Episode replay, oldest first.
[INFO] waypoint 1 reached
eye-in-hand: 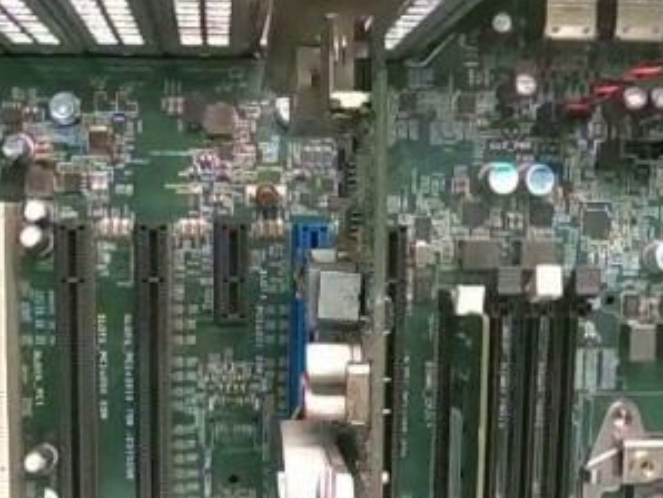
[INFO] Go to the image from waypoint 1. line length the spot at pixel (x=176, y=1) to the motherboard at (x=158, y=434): 0.11 metres.
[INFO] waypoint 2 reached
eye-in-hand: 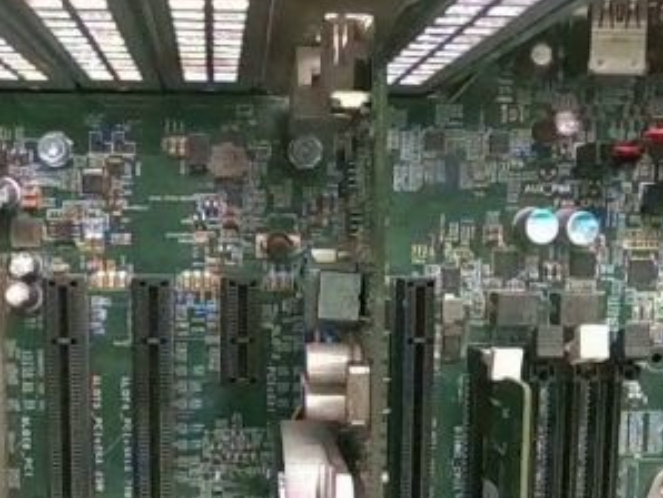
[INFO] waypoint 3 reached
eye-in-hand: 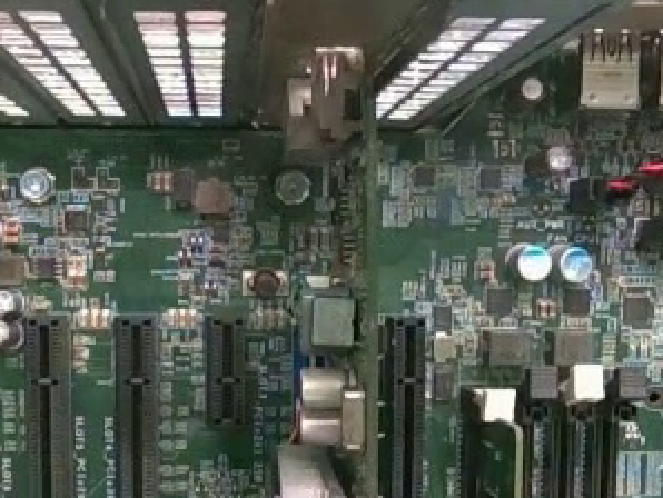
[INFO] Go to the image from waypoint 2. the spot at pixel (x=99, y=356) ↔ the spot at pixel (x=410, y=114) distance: 0.09 metres.
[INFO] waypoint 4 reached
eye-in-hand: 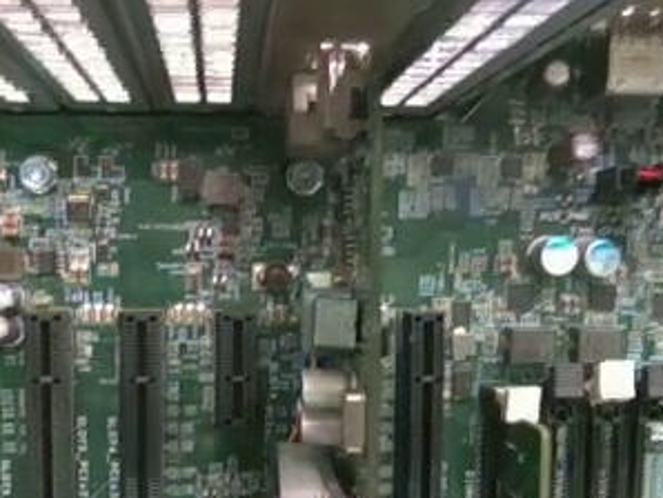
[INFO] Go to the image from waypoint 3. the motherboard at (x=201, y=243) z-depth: 0.20 metres.
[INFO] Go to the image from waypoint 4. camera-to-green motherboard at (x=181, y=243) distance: 0.19 metres.
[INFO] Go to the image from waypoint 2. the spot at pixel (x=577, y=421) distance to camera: 0.21 metres.
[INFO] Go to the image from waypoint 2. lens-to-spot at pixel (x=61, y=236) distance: 0.20 metres.
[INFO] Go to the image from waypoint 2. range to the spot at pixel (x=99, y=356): 0.20 metres.
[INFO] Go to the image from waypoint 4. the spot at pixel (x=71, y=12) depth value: 0.11 metres.
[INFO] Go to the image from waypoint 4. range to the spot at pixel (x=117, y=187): 0.19 metres.
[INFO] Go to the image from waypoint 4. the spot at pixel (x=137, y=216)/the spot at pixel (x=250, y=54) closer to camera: The spot at pixel (x=250, y=54).
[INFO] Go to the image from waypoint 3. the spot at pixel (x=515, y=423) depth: 0.20 metres.
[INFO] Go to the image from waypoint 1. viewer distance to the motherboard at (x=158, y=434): 0.23 metres.
